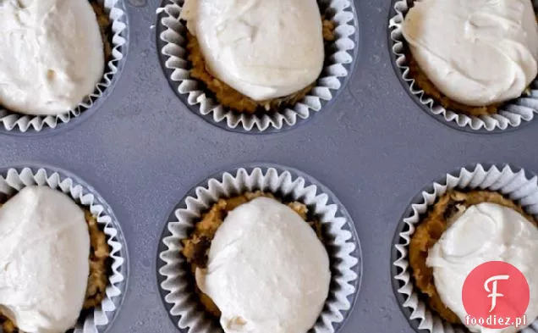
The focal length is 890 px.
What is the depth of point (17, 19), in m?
0.302
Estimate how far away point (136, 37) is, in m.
0.309
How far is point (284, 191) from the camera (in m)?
0.318
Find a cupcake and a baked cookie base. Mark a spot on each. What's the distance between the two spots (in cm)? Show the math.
Cupcake: at (260, 264), depth: about 29.8 cm
Baked cookie base: at (236, 96), depth: about 31.4 cm
Difference in the image plane: about 5.8 cm
Depth difference = 31.4 - 29.8 = 1.6 cm
Total distance = sqrt(difference in the image plane^2 + depth difference^2) = sqrt(5.8^2 + 1.6^2) = 6.0 cm
